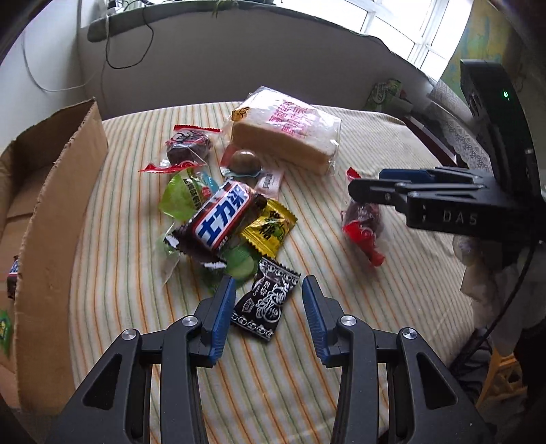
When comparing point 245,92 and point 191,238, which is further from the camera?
point 245,92

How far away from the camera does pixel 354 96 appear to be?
0.729 m

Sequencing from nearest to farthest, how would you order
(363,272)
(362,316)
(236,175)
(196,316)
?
1. (196,316)
2. (362,316)
3. (363,272)
4. (236,175)

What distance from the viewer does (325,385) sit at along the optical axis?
102mm

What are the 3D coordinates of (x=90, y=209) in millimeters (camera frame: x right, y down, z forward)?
(-155, -15, 133)

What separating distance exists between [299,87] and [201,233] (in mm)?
739

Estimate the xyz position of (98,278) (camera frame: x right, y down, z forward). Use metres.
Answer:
(-0.118, 0.036, 0.108)

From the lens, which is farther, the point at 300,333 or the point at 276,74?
the point at 276,74

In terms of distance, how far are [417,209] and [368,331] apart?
6.9 centimetres

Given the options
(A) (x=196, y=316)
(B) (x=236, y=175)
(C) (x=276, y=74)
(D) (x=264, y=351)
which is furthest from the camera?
(C) (x=276, y=74)

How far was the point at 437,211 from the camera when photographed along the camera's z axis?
0.083m

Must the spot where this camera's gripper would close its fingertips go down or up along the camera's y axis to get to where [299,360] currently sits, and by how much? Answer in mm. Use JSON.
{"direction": "down", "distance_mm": 47}

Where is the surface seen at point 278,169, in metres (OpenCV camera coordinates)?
(0.010, -0.055, 0.198)

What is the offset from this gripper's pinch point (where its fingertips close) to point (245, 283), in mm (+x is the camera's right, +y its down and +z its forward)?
(-15, 2, 1)

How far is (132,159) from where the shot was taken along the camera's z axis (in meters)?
0.171

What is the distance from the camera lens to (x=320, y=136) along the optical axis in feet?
0.637

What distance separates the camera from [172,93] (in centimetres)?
50.2

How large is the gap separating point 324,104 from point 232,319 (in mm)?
869

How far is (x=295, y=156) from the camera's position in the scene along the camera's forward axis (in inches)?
7.77

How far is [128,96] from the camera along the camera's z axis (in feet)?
1.440

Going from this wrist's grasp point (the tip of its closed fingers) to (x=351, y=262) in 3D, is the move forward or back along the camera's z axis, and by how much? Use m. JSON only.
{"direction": "forward", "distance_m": 0.025}

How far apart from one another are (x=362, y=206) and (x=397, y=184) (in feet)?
0.122

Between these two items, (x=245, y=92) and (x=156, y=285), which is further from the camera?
(x=245, y=92)

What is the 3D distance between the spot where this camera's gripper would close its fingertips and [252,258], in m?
0.020

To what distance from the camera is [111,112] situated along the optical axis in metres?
0.450

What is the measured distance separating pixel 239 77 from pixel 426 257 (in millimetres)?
676

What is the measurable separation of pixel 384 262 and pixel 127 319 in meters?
0.200
